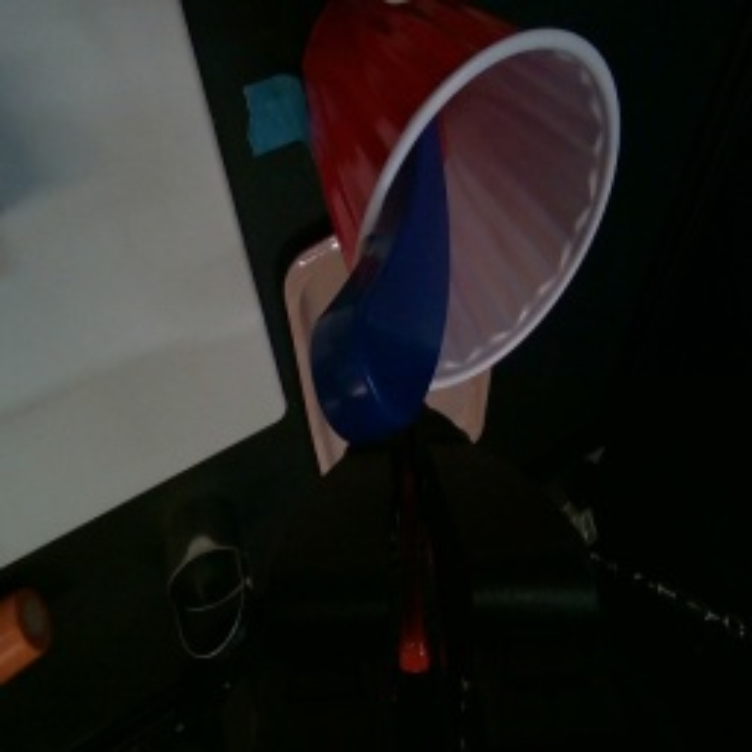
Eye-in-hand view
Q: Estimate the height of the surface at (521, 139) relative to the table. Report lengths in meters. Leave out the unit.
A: 0.078
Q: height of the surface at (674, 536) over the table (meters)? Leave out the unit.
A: 0.121
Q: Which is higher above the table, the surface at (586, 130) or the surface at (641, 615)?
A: surface at (641, 615)
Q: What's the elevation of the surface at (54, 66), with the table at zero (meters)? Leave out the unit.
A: 0.000
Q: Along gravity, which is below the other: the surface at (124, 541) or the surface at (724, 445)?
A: surface at (124, 541)
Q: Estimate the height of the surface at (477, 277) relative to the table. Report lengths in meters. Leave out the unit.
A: 0.084
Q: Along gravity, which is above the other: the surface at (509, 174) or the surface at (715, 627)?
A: surface at (715, 627)
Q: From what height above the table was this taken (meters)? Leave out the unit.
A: 0.208
